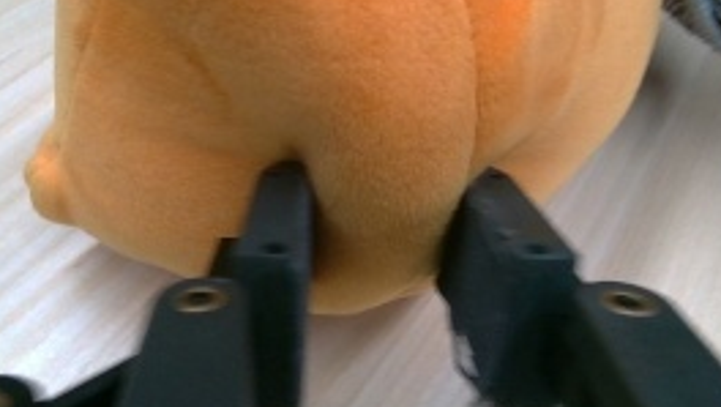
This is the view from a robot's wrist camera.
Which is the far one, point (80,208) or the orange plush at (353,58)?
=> point (80,208)
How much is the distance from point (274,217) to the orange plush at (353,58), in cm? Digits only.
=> 2.4
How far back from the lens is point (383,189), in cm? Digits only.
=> 8.5
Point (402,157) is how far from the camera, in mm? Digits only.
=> 83
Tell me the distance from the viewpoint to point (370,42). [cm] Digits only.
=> 7.6
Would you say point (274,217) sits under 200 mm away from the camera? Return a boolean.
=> True
